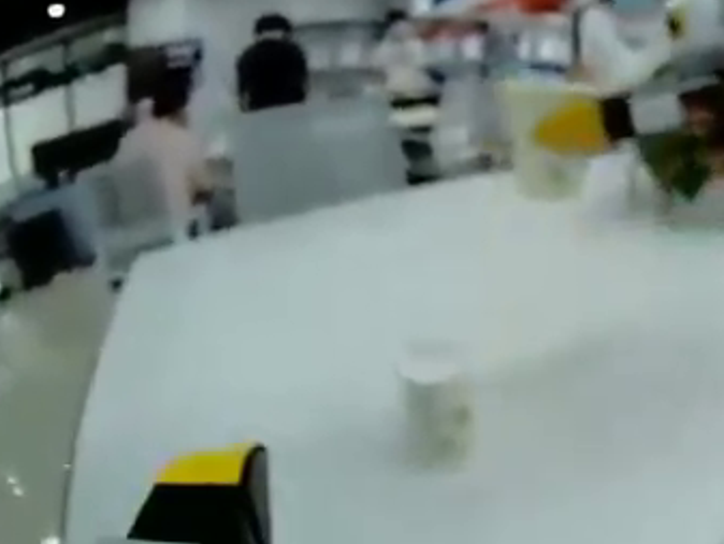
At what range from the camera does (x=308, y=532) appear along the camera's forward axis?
306 mm

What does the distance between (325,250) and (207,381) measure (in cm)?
39.3

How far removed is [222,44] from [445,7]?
2623 mm

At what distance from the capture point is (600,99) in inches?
9.73

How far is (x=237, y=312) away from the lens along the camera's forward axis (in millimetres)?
667

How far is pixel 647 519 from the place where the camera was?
24.0cm

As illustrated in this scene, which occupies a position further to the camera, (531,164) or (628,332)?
(628,332)

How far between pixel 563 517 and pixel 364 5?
5.329 meters

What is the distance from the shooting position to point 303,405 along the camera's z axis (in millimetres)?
449

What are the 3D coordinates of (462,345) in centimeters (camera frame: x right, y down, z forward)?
(11.0, 8.1, 49.6)

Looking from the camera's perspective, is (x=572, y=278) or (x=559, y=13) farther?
(x=559, y=13)

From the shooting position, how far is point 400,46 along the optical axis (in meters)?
3.800

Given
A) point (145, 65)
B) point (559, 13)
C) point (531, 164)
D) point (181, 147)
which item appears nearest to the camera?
point (531, 164)

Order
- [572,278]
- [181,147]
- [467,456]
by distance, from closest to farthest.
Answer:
[467,456] → [572,278] → [181,147]

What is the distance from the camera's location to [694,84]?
21.6 cm

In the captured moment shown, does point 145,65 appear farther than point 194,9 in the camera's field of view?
No

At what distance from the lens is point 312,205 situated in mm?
1153

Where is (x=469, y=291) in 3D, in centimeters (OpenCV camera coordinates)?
(14.5, 2.6, 60.8)

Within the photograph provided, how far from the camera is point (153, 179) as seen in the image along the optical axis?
184.0 cm

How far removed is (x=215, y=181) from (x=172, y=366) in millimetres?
2008

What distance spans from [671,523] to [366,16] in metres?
5.344

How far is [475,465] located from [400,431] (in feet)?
0.260

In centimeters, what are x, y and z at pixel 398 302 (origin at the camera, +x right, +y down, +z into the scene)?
(4.9, 4.0, 61.5)
